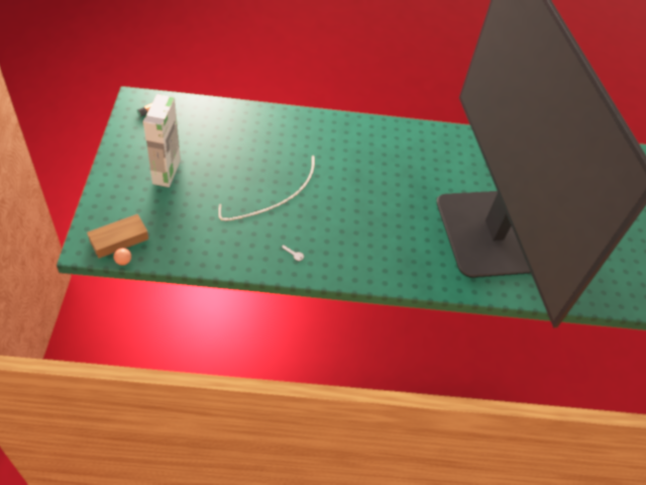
Which is closer to the camera if you compare point (485,143) and the monitor at (543,160)? Tell me briefly.
The monitor at (543,160), it seems.
Which is closer to the camera if you compare point (130,235) and point (577,266)? Tell me briefly.
Point (577,266), it seems.
Which is closer to the camera if you compare point (508,367) and the box at (163,139)? Tell me briefly.
The box at (163,139), it seems.
What depth does the camera see the block at (117,235) at, in m? Tell me briefly.
I'd say 1.30 metres.
Quick one: depth of point (119,261), in m? Tell me briefly.
That's 1.27 metres.
3 metres — is point (512,255) closer than that to the camera? Return a boolean.
true
Tell me the distance from the camera to point (257,268). (in m) Tell me briefly.
It's roughly 1.32 metres from the lens.
